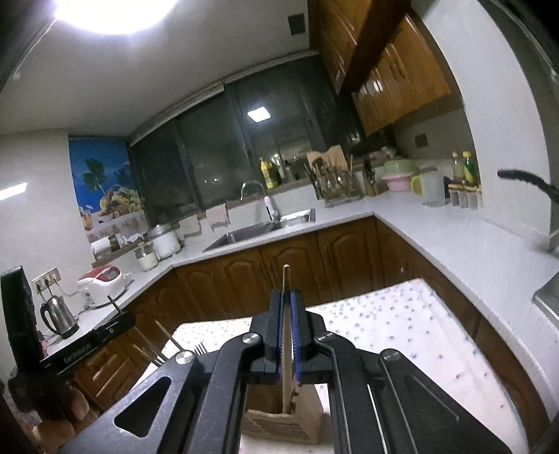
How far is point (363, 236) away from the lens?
3.960 ft

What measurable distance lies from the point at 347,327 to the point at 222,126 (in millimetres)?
2019

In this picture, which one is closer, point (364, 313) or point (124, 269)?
point (364, 313)

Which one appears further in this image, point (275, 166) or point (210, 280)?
point (275, 166)

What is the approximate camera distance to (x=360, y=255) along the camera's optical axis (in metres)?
1.24

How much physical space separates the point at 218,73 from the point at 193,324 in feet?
6.66

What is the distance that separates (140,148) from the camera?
6.349ft

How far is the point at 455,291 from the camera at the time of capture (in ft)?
1.27

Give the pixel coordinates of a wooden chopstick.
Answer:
(287, 297)

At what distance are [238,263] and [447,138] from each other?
1.51 meters

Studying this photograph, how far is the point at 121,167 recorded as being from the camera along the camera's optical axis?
1.77 metres

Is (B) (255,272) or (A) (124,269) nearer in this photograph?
(B) (255,272)

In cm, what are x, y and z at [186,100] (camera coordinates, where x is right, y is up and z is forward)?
(-99.8, 142.7, 169.4)

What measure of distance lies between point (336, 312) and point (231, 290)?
1.06 m

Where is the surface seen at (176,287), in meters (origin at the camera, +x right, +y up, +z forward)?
(-0.803, -0.357, 1.435)

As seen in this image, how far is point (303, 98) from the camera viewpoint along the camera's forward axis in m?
1.64

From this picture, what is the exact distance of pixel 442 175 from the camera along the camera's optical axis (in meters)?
0.78

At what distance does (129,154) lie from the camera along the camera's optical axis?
1889 millimetres

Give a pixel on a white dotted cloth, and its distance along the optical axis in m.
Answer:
[412,325], 0.369 m
